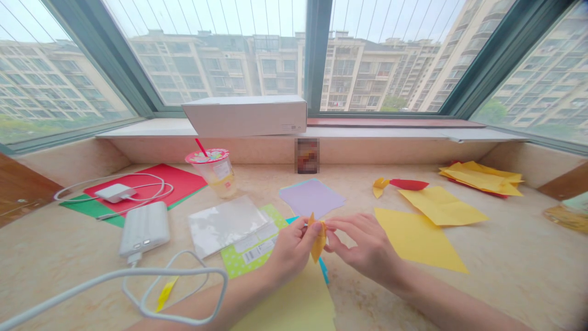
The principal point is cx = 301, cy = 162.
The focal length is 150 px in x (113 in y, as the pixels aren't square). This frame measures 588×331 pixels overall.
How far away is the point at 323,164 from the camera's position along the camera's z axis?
62.8cm

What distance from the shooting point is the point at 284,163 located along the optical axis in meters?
0.624

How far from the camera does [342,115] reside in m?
0.743

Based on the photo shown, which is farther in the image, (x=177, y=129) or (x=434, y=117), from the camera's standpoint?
(x=434, y=117)

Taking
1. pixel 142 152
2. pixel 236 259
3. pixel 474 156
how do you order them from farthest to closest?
pixel 474 156
pixel 142 152
pixel 236 259

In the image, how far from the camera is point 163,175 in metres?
0.530

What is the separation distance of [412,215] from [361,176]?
214 mm

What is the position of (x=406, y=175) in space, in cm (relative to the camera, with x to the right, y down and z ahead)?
(39.6, 6.5, 55.1)

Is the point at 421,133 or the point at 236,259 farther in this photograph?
the point at 421,133

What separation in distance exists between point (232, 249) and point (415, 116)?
1019 millimetres

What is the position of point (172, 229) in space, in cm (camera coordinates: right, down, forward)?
(-29.6, 20.2, 33.2)

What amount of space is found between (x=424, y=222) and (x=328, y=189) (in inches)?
10.04

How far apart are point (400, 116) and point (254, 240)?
0.926 m

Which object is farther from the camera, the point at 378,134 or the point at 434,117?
the point at 434,117

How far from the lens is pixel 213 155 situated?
13.67 inches

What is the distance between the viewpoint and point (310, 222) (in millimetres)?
263

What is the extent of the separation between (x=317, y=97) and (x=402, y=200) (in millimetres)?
622

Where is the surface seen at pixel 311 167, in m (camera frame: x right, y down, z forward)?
(0.037, 0.023, 0.537)

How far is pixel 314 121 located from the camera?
2.404 feet

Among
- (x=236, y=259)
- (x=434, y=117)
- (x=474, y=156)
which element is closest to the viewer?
(x=236, y=259)

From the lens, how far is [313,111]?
70.3cm

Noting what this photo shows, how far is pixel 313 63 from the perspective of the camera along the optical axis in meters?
0.585

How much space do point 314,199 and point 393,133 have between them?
1.526 feet
